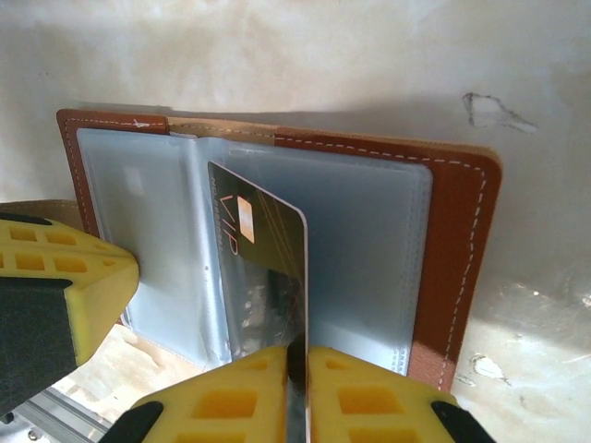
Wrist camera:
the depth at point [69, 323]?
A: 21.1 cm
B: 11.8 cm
B

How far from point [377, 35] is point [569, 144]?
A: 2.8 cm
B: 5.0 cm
B

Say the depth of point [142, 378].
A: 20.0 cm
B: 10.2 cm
A

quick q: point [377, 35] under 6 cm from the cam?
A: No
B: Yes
A

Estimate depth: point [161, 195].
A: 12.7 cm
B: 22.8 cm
A

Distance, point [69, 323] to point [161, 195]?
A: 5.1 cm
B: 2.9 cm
A

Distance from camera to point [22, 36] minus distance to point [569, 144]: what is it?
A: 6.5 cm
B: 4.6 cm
A

